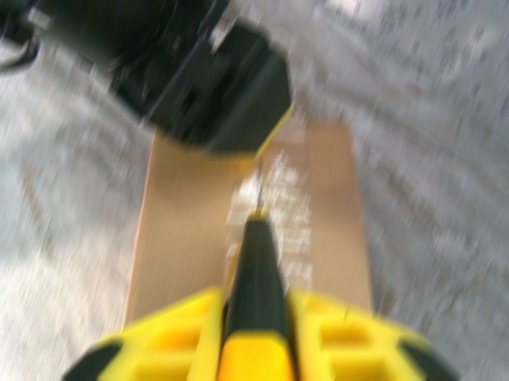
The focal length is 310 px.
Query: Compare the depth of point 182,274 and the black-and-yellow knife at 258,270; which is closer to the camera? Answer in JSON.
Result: {"result": "black-and-yellow knife at 258,270"}
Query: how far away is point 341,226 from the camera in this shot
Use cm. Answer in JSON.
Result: {"result_cm": 18.9}
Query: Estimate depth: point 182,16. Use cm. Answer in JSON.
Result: {"result_cm": 12.6}
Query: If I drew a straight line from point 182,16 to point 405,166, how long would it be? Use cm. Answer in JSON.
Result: {"result_cm": 38.1}
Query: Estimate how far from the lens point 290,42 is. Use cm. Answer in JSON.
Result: {"result_cm": 47.7}
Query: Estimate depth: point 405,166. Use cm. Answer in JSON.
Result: {"result_cm": 42.3}
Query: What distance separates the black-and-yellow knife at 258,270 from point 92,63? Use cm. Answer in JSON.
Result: {"result_cm": 11.4}
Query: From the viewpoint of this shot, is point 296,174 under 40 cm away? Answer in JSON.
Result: {"result": true}
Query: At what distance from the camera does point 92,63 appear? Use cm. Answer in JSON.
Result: {"result_cm": 13.2}
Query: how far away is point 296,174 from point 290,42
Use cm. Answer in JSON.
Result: {"result_cm": 35.6}
